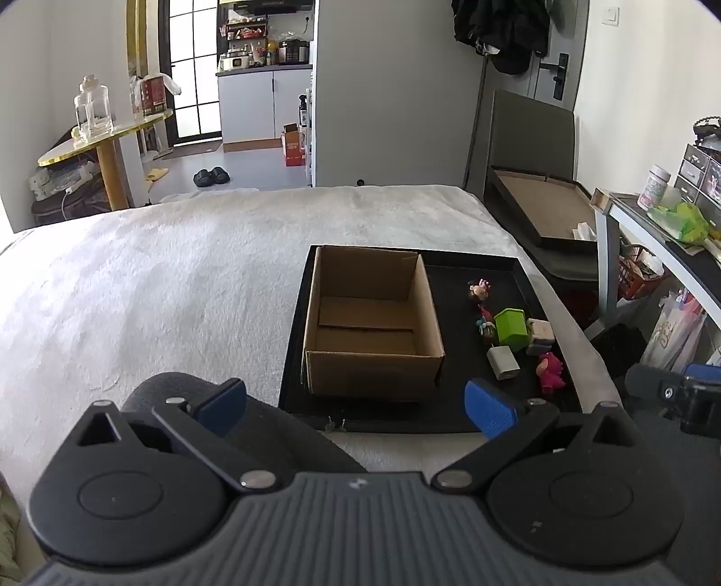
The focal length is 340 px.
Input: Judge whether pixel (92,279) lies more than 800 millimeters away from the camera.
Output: No.
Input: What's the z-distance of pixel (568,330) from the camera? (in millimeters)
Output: 487
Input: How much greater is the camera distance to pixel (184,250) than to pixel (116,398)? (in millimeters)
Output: 270
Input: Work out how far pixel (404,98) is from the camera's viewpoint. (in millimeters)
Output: 1460
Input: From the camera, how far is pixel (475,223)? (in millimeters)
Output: 736
